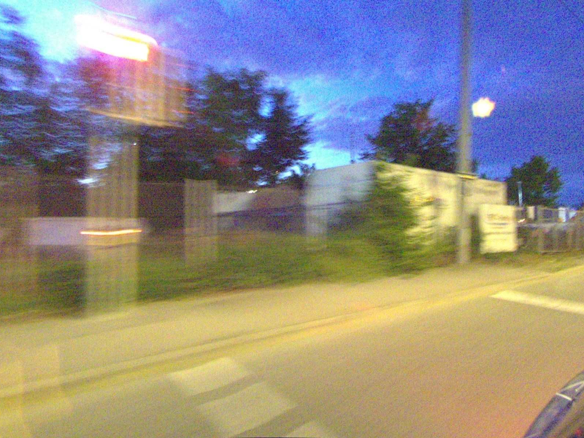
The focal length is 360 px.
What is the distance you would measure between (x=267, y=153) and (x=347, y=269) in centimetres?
1364

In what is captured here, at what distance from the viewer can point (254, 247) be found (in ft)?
22.1

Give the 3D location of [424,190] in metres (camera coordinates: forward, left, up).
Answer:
(10.91, -3.92, 0.80)

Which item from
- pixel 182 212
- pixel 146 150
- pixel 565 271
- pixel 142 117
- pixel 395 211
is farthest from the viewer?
pixel 182 212

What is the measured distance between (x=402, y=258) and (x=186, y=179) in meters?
10.1

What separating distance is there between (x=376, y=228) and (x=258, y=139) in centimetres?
1426

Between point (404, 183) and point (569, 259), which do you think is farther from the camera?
point (569, 259)

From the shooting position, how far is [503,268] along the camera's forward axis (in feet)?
32.0

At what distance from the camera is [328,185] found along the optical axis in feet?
35.1

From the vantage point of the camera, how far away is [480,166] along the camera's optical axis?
35.8 m

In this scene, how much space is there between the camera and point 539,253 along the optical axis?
532 inches

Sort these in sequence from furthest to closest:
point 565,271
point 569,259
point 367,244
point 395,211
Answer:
point 569,259
point 565,271
point 395,211
point 367,244

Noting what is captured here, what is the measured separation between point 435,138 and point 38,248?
94.1ft

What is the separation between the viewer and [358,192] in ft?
32.2

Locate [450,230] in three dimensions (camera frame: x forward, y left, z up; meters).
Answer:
(11.03, -4.73, -0.32)

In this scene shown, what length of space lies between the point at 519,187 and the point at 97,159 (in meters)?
43.7

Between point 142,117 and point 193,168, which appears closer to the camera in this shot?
point 142,117

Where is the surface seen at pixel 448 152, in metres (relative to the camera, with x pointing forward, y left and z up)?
(28.66, -12.10, 5.01)

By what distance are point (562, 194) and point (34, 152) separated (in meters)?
52.9

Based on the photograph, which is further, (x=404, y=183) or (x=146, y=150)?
(x=146, y=150)

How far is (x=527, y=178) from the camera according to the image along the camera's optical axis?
43.1 metres

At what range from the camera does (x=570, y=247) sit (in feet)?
52.3

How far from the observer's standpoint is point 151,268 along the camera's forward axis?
5491mm
